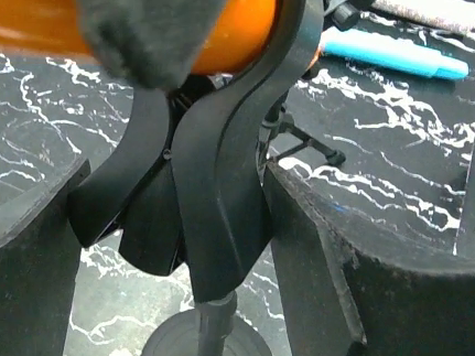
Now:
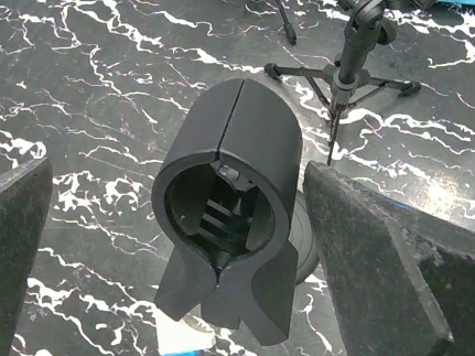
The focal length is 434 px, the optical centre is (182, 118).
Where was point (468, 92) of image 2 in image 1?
[391, 152]
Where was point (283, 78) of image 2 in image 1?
hidden
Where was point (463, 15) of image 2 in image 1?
[385, 86]
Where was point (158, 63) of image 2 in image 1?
[91, 96]
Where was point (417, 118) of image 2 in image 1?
[344, 171]
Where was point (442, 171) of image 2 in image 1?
hidden
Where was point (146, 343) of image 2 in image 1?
out of view
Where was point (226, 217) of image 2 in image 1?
moved
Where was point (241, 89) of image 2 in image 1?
moved
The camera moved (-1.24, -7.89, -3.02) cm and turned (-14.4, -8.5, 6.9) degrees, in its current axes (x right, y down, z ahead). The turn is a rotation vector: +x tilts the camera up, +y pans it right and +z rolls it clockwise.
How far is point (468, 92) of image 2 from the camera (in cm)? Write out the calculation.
Match in image 1: (391, 152)
Lens distortion: small
Corrected for the turn = (391, 152) rotated by (14.4, 8.5, -6.9) degrees = (479, 8)
Shift in y = 8 - 92 = -84 px
Pixels from centre = 8 - 118 = -110 px
Depth = (focal length · move down - pixels from centre · move ahead) / shift = (434 · (-7.89) - (-110) · (-3.02)) / (-84) = (-3424.26 - 332.2) / (-84) = -3756.46 / (-84) = 44.7 cm
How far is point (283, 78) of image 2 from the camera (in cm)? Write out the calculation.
Match in image 1: hidden, so can't triangulate
Estimated depth ≈ 49.5 cm
